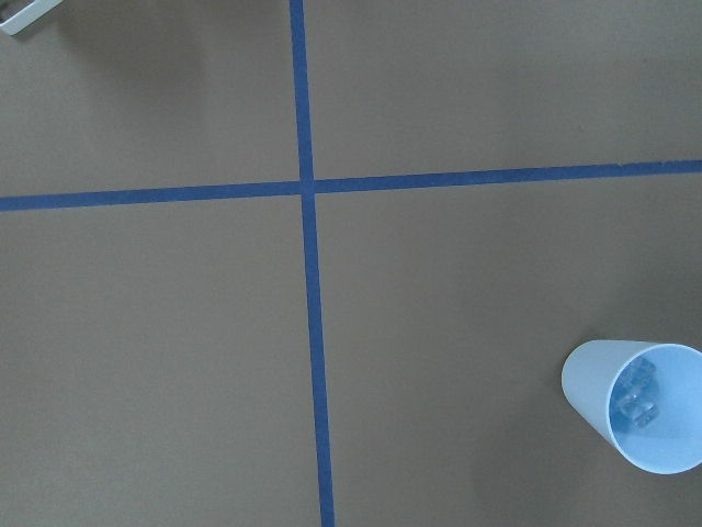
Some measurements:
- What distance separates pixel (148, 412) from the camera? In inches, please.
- Depth: 14.6 in.
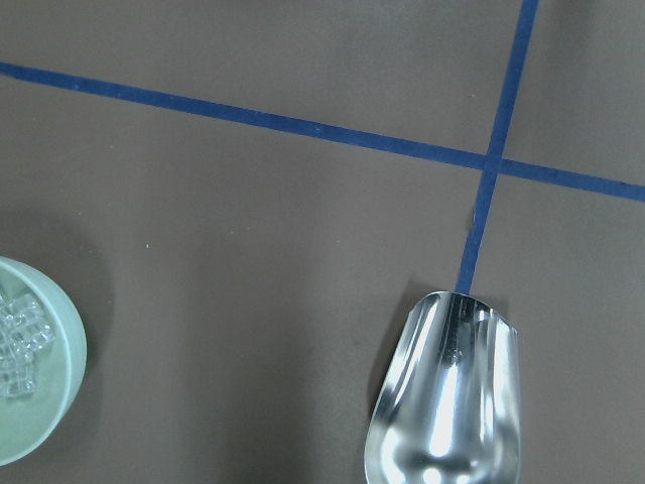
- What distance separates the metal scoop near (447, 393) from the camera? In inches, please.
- Depth: 11.9 in.
